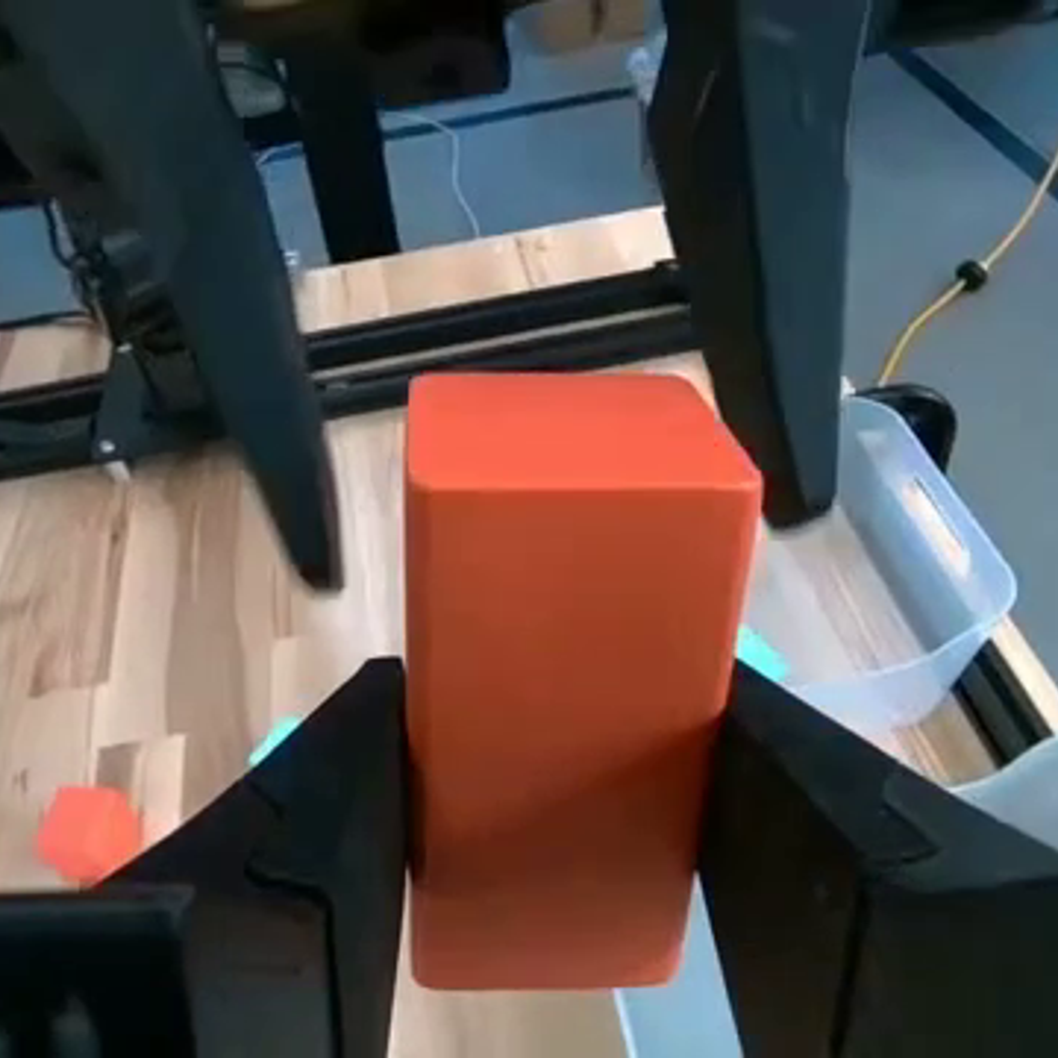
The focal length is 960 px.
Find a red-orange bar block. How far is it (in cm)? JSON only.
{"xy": [586, 489], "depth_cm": 7.8}
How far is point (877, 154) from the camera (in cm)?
255.9
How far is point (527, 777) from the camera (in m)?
0.09
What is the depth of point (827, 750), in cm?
7.8
